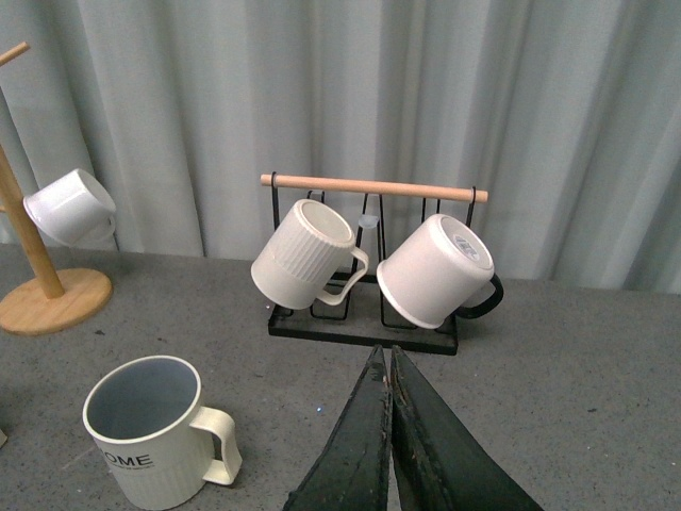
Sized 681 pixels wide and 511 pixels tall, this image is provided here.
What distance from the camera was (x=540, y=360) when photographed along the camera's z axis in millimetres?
490

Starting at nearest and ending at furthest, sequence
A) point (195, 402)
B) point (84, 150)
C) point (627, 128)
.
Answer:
point (195, 402) < point (627, 128) < point (84, 150)

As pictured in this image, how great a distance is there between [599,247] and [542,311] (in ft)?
0.485

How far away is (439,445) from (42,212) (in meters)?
0.543

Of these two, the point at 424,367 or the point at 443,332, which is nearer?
the point at 424,367

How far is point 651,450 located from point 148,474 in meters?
0.437

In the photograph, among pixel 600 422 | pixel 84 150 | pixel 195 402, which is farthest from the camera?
pixel 84 150

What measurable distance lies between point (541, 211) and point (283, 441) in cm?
45.3

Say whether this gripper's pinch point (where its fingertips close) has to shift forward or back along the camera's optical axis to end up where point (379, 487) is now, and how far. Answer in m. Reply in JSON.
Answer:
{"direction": "back", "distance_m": 0.041}

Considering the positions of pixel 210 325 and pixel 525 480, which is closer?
pixel 525 480

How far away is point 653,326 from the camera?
0.551 metres

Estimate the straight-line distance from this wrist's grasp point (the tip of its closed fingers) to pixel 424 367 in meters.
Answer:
0.398

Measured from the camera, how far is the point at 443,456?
65mm

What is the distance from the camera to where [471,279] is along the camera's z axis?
40.1 centimetres

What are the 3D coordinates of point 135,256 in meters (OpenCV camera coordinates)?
(-0.326, -0.008, 0.669)

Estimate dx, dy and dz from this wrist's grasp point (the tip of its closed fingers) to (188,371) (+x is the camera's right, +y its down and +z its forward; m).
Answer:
(-0.131, 0.066, 0.240)

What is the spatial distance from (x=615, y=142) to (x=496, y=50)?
0.213 meters

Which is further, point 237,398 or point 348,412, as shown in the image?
point 237,398

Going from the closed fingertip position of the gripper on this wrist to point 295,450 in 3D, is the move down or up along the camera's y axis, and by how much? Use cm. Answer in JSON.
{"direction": "down", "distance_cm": 15.1}

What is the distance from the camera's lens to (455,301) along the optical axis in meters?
0.423

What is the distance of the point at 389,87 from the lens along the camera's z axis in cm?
52.6

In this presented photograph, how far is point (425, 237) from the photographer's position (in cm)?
41.3

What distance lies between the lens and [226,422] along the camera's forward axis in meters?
0.311

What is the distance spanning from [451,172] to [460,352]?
9.39 inches

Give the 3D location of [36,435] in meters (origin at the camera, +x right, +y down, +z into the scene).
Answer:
(-0.285, 0.164, 0.392)

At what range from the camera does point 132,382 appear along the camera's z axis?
1.115 feet

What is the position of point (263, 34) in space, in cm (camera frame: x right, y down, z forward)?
(-9.1, -26.4, 49.1)
